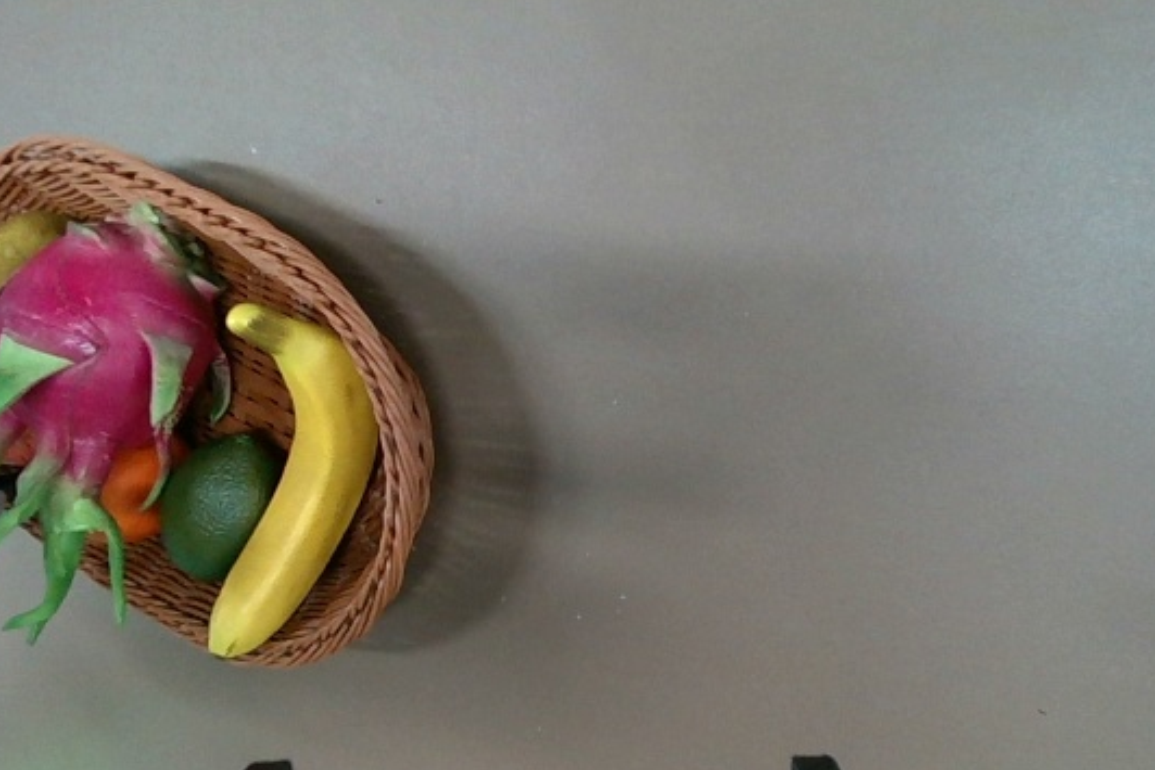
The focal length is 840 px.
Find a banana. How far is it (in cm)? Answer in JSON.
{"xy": [318, 497], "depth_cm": 43.1}
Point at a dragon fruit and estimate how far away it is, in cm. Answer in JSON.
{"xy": [100, 337], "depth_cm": 40.8}
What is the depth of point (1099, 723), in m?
0.38
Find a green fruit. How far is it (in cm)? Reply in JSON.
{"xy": [216, 497], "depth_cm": 44.5}
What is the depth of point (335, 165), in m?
0.45
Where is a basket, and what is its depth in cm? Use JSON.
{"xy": [77, 178], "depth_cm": 43.7}
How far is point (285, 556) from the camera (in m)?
0.43
